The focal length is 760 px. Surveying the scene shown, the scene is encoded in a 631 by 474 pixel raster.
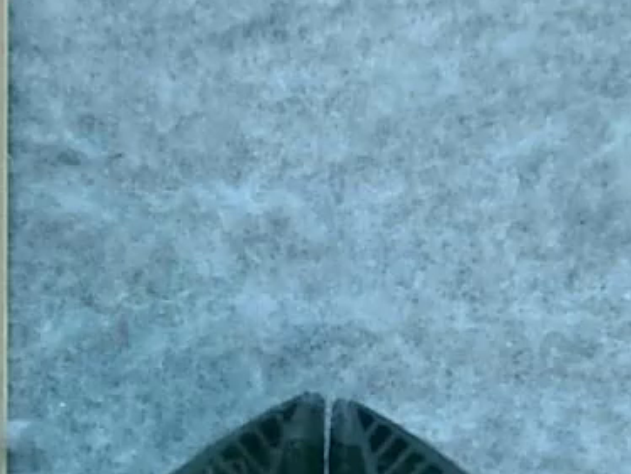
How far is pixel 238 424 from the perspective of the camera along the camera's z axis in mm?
140

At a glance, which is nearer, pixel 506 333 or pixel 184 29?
pixel 506 333

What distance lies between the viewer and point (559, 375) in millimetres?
133

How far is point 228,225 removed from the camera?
0.149 metres

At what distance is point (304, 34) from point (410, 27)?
2.1 cm

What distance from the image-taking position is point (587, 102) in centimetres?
14.3

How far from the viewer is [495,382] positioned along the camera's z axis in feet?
0.440

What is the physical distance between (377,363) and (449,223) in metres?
0.030

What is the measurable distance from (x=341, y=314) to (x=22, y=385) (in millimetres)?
62

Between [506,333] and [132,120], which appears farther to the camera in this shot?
[132,120]

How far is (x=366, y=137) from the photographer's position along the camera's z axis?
148 mm

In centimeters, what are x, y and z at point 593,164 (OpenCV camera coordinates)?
(5.2, -1.4, 14.0)

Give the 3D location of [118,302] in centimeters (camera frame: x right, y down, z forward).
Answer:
(-3.7, 1.3, 14.9)

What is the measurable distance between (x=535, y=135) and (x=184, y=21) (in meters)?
0.075

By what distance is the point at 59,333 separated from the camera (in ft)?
0.490

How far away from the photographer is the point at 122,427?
0.143 meters

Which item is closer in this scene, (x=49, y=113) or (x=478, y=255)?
(x=478, y=255)

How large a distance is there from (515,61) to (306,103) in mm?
42

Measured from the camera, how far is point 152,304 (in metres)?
0.147

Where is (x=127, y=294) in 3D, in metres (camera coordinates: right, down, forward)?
(-0.036, 0.011, 0.149)

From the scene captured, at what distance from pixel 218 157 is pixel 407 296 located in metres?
0.046
